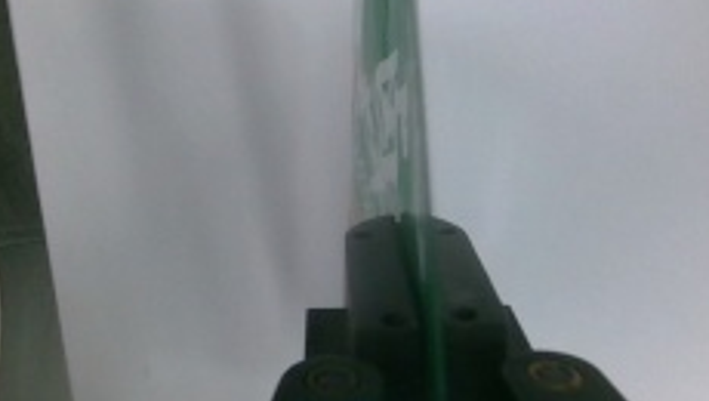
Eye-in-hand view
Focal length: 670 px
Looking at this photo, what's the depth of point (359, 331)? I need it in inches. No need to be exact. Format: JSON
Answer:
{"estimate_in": 3}
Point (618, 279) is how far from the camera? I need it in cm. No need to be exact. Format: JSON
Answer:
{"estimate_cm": 28}
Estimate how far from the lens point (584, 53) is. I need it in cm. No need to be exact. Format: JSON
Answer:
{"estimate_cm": 28}
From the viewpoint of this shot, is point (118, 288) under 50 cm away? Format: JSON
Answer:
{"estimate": true}
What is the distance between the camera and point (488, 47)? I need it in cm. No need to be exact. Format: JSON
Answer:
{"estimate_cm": 28}
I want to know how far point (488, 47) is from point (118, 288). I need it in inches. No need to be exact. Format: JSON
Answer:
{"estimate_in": 8}
